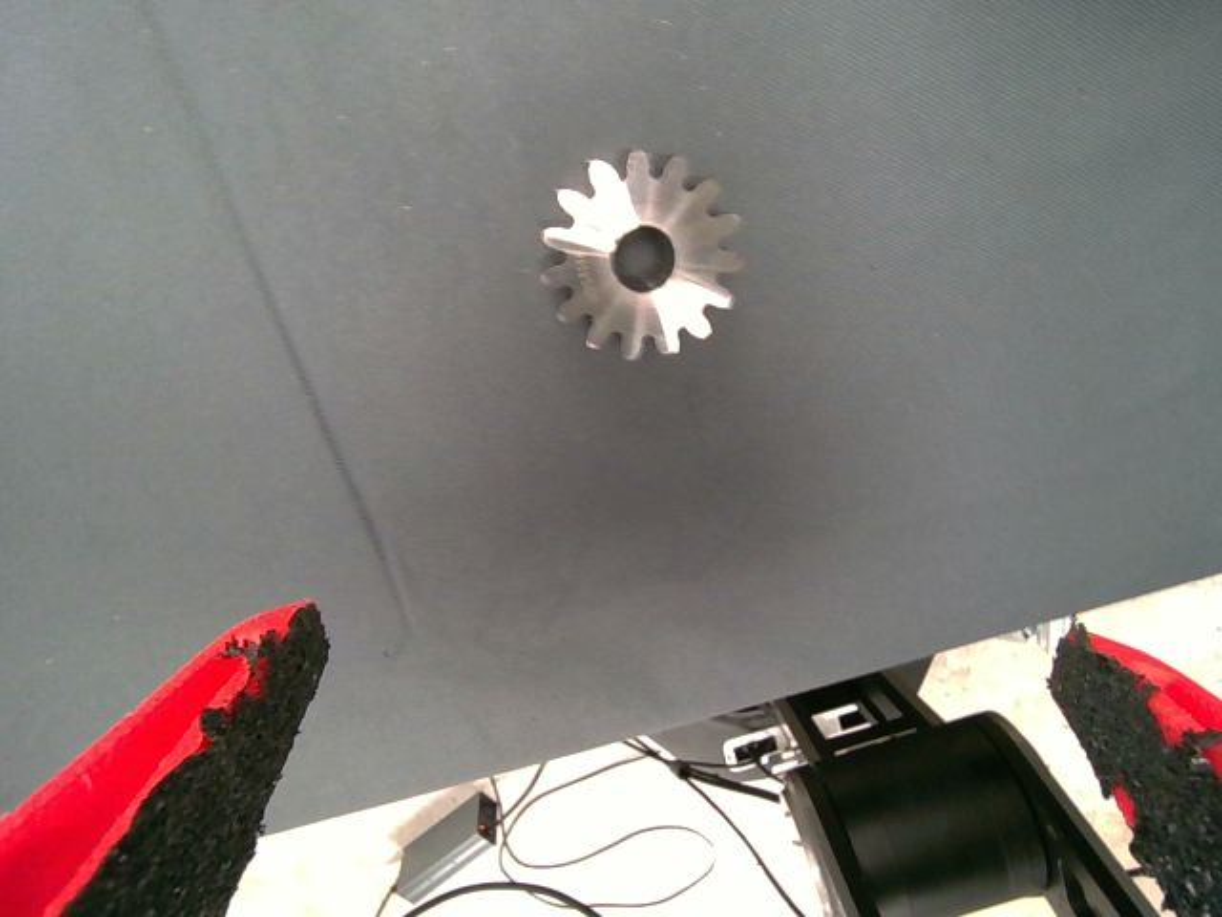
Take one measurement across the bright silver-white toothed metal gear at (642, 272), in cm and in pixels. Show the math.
Actual span ≈ 4.9 cm
Edges: (642, 151), (642, 350)
Apparent span = 350 − 151 = 199 px
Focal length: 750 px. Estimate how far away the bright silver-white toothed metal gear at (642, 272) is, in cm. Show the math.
Distance from the camera = focal length × actual span ÷ apparent span = 750 × 4.9 ÷ 199 = 18.5 cm
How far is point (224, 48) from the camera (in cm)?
18.8
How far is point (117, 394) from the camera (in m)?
0.217
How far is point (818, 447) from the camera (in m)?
0.251
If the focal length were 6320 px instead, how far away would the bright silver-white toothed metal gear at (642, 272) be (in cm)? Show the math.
Distance from the camera = focal length × actual span ÷ apparent span = 6320 × 4.9 ÷ 199 = 155.6 cm
